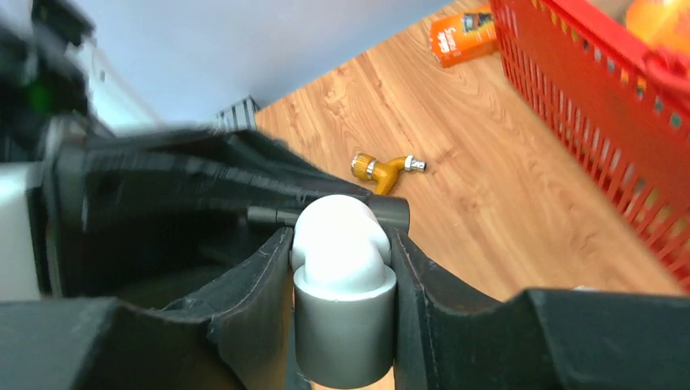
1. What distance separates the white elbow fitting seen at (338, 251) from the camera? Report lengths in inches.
About 4.3 in
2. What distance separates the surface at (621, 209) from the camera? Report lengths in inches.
About 14.4 in
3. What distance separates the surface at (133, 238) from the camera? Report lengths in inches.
About 5.1 in
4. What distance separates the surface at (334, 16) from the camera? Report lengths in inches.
About 27.0 in
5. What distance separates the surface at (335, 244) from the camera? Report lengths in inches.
About 4.4 in
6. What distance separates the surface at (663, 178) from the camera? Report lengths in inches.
About 10.7 in
